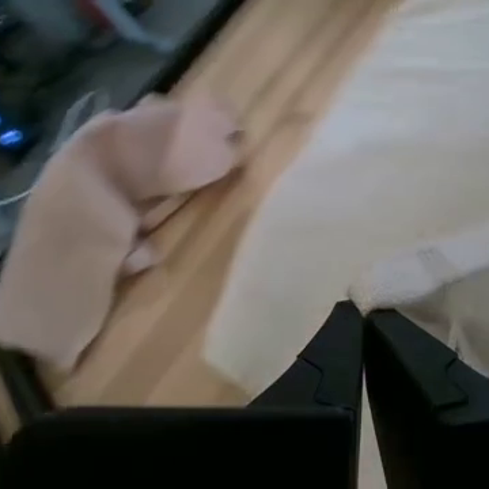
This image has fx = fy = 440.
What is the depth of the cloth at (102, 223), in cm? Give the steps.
Physical span ≈ 12.6 cm
Edge pixels: (40, 174), (153, 264)
Span in the image = √((153 - 40)² + (264 - 174)²) = 144 px
Depth = focal length × physical span / span in the image = 440 × 12.6 / 144 = 38.5 cm
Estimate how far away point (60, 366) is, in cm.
37.6
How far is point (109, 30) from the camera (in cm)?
264.9
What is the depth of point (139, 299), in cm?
37.6
